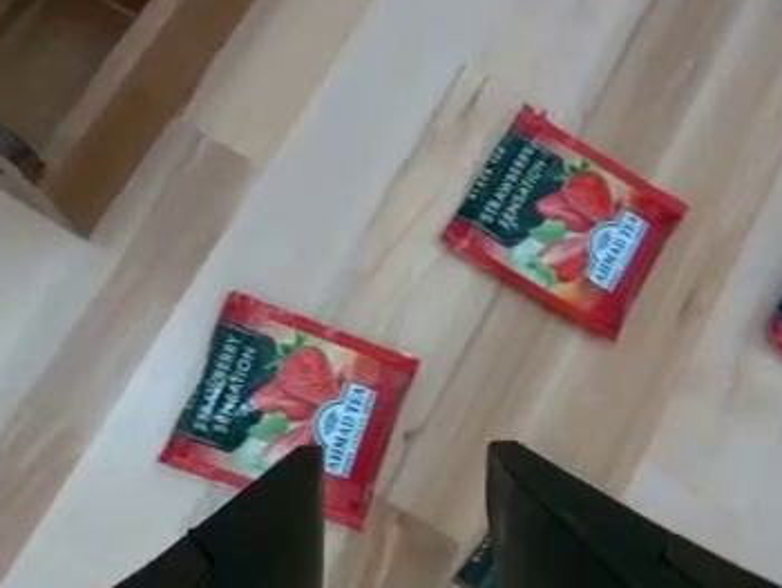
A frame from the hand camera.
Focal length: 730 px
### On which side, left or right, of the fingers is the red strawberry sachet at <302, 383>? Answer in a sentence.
Relative to the gripper, the red strawberry sachet at <302, 383> is on the left.

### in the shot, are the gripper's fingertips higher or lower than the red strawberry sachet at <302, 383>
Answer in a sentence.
In the shot, the gripper's fingertips appear lower than the red strawberry sachet at <302, 383>.

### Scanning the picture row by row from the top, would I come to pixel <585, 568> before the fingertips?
No.

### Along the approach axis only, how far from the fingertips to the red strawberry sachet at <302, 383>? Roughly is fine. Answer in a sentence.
Measured along the approach axis, the fingertips are short of the red strawberry sachet at <302, 383> by 6 in.

